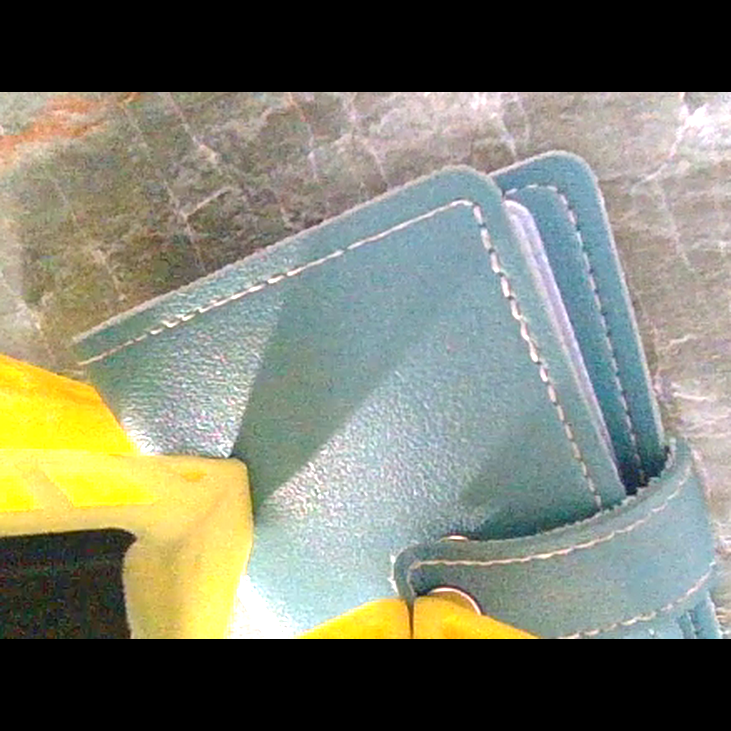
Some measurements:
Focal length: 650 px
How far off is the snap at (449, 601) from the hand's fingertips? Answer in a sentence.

It's 0.01 m.

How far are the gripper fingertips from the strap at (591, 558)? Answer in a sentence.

It's 0.03 m.

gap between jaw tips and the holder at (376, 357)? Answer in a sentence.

The gap is 0.04 m.

